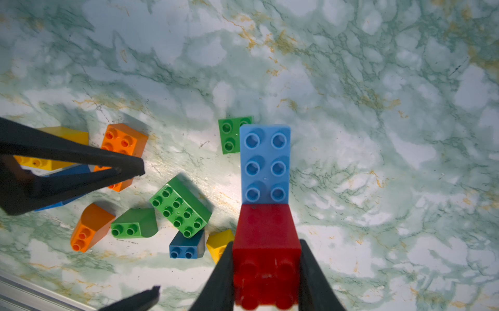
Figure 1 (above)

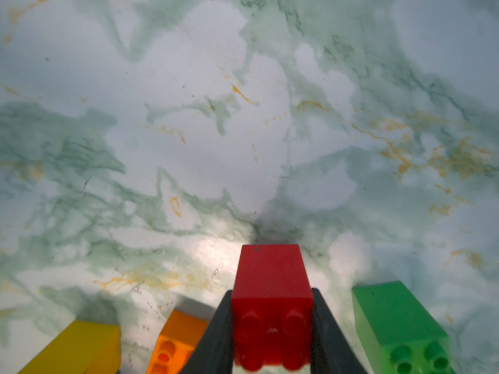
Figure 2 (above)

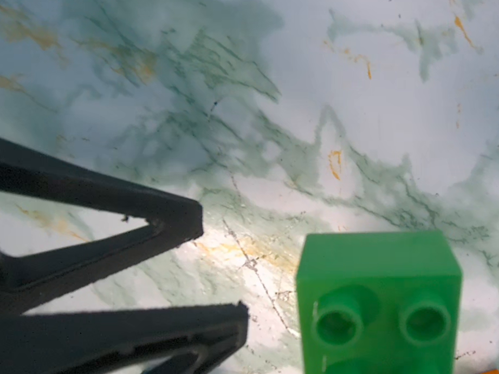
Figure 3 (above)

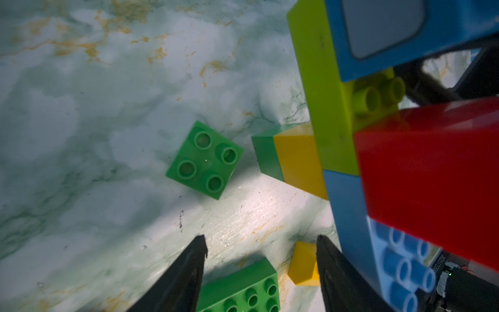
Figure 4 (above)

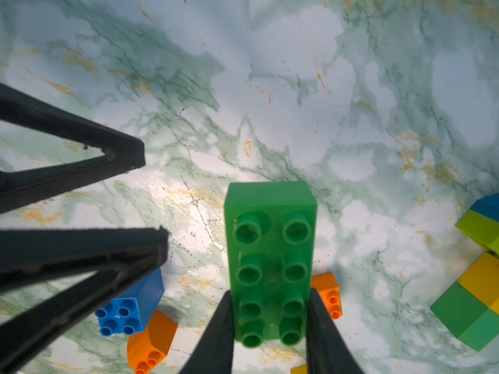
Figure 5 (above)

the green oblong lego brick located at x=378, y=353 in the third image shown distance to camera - 6.6 cm
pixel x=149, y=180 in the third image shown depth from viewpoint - 18.5 cm
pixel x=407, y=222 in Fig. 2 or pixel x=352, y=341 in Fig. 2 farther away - Pixel x=352, y=341 in Fig. 2
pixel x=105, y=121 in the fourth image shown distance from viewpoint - 10.6 cm
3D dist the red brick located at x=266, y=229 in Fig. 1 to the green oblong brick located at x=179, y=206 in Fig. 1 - 14.1 cm
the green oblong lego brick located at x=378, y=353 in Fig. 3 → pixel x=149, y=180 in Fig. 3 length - 14.0 cm
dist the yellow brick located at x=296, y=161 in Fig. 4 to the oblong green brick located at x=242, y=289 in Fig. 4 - 10.1 cm
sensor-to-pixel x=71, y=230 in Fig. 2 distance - 13.9 cm
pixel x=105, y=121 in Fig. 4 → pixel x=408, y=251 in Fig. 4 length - 16.9 cm
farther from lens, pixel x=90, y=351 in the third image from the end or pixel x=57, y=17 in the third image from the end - Pixel x=57, y=17 in the third image from the end
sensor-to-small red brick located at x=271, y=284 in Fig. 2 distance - 8.6 cm
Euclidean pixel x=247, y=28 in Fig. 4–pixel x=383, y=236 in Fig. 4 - 15.3 cm
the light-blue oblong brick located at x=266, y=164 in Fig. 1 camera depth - 10.9 cm
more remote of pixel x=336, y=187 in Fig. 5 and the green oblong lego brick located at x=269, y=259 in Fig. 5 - Pixel x=336, y=187 in Fig. 5
